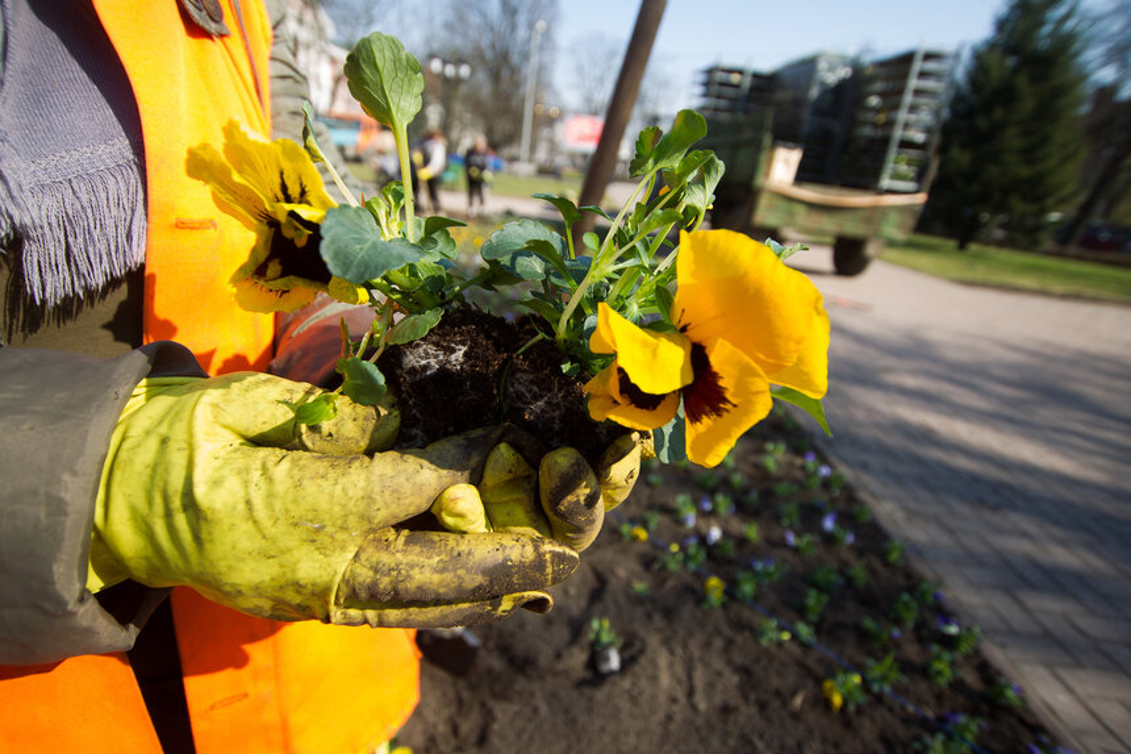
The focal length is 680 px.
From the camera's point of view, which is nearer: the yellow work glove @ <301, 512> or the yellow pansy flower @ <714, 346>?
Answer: The yellow pansy flower
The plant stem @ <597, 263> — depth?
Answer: 25.0 centimeters
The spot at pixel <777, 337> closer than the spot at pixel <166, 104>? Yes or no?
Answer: Yes
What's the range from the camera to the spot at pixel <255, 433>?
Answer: 26.8 centimeters
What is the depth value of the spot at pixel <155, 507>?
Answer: 25.0 centimeters
